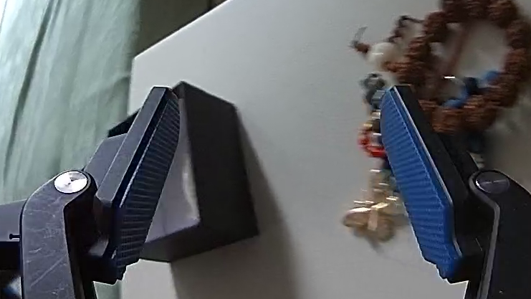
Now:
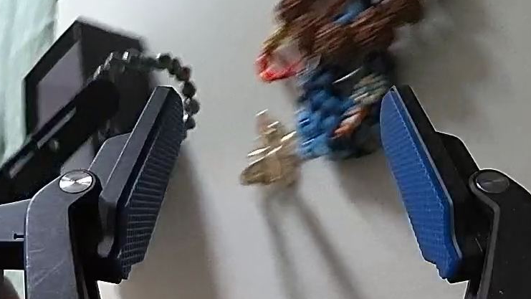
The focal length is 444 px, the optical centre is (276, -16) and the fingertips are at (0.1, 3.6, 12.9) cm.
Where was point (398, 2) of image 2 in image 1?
[502, 90]
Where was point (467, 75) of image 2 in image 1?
out of view
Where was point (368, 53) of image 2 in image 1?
[471, 132]
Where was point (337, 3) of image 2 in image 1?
[436, 89]
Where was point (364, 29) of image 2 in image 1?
[475, 112]
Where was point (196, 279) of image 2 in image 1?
out of view
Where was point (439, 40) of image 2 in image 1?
[527, 120]
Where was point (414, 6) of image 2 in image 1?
[512, 94]
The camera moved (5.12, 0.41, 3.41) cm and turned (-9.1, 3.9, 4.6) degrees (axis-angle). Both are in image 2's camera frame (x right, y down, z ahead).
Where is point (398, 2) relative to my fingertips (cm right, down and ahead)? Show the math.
Match in image 1: (502, 90)
Lens distortion: too large to triangulate
Estimated depth ≈ 18.1 cm
Right of the camera = (x − centre x) × depth / focal length = (398 − 276) × 18.1 / 444 = 5.0 cm
Down from the camera = (y − centre y) × depth / focal length = (2 − (-16)) × 18.1 / 444 = 0.7 cm
Offset = (right, down, depth) − fingertips = (5.0, 0.7, 18.1) − (0.1, 3.6, 12.9) = (4.9, -2.9, 5.2) cm
Between the fingers? no
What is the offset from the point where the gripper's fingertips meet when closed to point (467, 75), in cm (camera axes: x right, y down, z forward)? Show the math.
Match in image 1: out of view, so can't triangulate
Estimated depth ≈ 17.2 cm
Right of the camera ≈ 8.0 cm
Down from the camera ≈ 3.8 cm
Offset = (right, down, depth) − fingertips = (8.0, 3.8, 17.2) − (0.1, 3.6, 12.9) = (7.9, 0.2, 4.3) cm
Between the fingers? no
